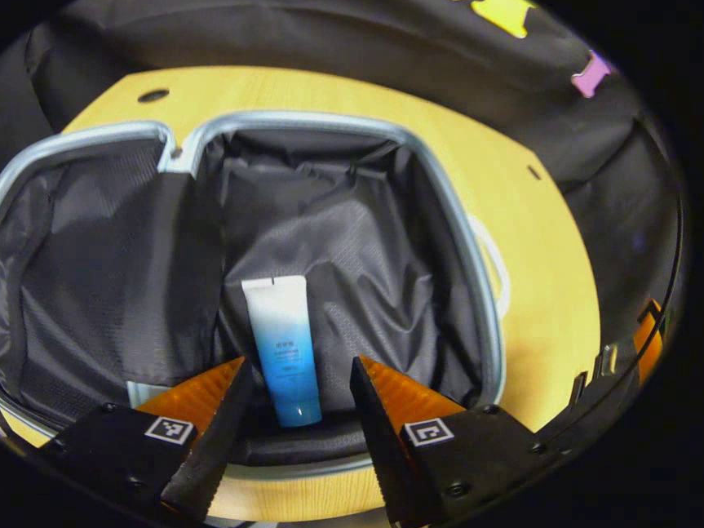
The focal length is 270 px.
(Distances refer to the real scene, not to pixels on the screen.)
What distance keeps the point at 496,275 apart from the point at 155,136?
16.62 inches

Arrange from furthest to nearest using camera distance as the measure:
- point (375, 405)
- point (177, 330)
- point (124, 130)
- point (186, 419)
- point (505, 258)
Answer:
point (505, 258), point (124, 130), point (177, 330), point (375, 405), point (186, 419)

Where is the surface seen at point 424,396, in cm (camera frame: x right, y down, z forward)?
(3.5, 6.6, 9.9)

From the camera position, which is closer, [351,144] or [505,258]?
[351,144]

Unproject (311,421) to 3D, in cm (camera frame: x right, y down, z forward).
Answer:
(-2.3, 12.6, 15.2)

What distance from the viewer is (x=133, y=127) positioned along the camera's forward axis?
0.14m

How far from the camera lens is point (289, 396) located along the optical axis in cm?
15.1

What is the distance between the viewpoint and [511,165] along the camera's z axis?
474 mm

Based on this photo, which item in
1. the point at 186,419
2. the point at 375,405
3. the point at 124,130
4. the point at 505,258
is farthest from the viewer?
the point at 505,258

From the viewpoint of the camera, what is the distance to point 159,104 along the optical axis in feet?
0.80

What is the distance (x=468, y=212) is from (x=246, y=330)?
319 millimetres

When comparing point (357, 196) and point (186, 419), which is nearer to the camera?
point (186, 419)

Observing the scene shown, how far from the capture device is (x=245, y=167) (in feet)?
0.76

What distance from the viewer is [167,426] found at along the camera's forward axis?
0.170ft

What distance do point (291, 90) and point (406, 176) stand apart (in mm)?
279

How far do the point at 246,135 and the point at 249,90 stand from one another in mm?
213

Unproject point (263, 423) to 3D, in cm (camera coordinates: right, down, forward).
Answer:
(-5.8, 13.2, 14.8)

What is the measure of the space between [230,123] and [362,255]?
0.18 meters

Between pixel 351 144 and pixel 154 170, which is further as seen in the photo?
pixel 351 144

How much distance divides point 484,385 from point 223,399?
0.585 feet

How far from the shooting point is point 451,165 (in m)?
0.37

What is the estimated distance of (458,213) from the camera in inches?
8.31

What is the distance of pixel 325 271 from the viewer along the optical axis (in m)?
0.22
